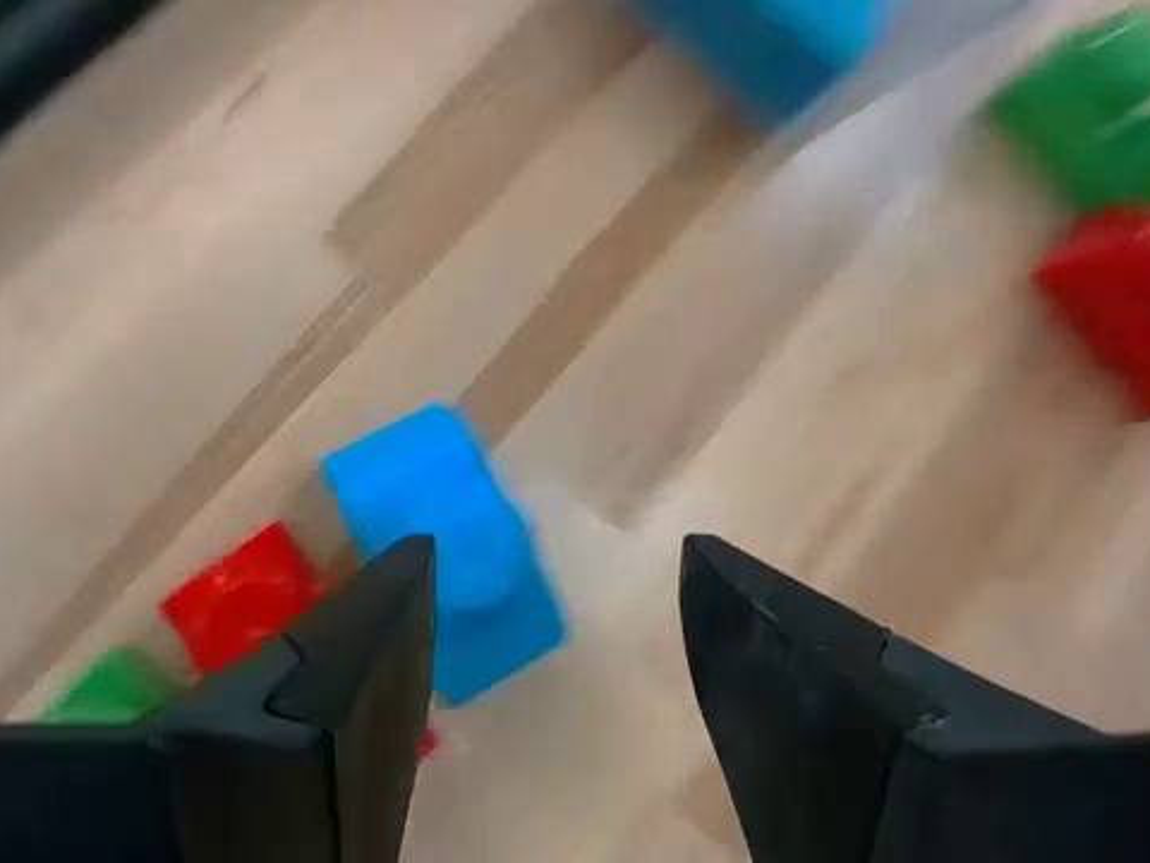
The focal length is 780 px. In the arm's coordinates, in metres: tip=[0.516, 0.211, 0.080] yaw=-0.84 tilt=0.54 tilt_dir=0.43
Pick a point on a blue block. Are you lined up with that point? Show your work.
Blue block: pixel (408, 478)
Where the gripper would land: (505, 571)
Gap right in the picture ~ -0.019 m
Gap up in the picture ~ 0.019 m
Picture right, in the arm's axes = (cos(yaw), sin(yaw)) = (cos(-0.84), sin(-0.84)) = (0.667, -0.745)
Picture up, in the arm's axes = (-sin(yaw), cos(yaw)) = (0.745, 0.667)
Move = gap right * picture right + gap up * picture up = -0.019 * (0.667, -0.745) + 0.019 * (0.745, 0.667) = (0.001, 0.027) m
Goal = tip + move = (0.516, 0.211) + (0.001, 0.027) = (0.517, 0.238) m
Length of the move = sqrt(0.001**2 + 0.027**2) = 0.027 m
Lined up (within 0.02 m)? 0.027 >= 0.02, so no
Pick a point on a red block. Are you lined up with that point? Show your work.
Red block: pixel (243, 598)
Where the gripper would land: (505, 571)
Gap right in the picture ~ -0.052 m
Gap up in the picture ~ -0.006 m
Picture right, in the arm's axes = (cos(yaw), sin(yaw)) = (cos(-0.84), sin(-0.84)) = (0.667, -0.745)
Picture up, in the arm's axes = (-sin(yaw), cos(yaw)) = (0.745, 0.667)
Move = gap right * picture right + gap up * picture up = -0.052 * (0.667, -0.745) + (-0.006) * (0.745, 0.667) = (-0.039, 0.035) m
Goal = tip + move = (0.516, 0.211) + (-0.039, 0.035) = (0.477, 0.246) m
Length of the move = sqrt((-0.039)**2 + 0.035**2) = 0.052 m
Lined up (within 0.02 m)? 0.052 >= 0.02, so no
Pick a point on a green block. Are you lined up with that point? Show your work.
Green block: pixel (120, 691)
Where the gripper would land: (505, 571)
Gap right in the picture ~ -0.077 m
Gap up in the picture ~ -0.025 m
Picture right, in the arm's axes = (cos(yaw), sin(yaw)) = (cos(-0.84), sin(-0.84)) = (0.667, -0.745)
Picture up, in the arm's axes = (-sin(yaw), cos(yaw)) = (0.745, 0.667)
Move = gap right * picture right + gap up * picture up = -0.077 * (0.667, -0.745) + (-0.025) * (0.745, 0.667) = (-0.070, 0.041) m
Goal = tip + move = (0.516, 0.211) + (-0.070, 0.041) = (0.446, 0.252) m
Length of the move = sqrt((-0.070)**2 + 0.041**2) = 0.081 m
Lined up (within 0.02 m)? 0.081 >= 0.02, so no
